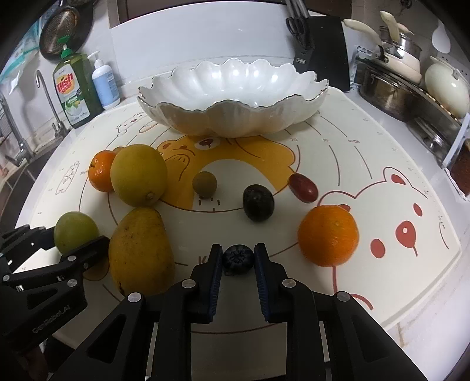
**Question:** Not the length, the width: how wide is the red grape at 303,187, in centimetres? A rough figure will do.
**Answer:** 2 centimetres

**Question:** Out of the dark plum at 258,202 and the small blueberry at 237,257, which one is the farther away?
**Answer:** the dark plum

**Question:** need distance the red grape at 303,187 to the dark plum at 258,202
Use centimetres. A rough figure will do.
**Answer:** 5 centimetres

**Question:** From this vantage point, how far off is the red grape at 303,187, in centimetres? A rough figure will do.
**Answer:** 15 centimetres

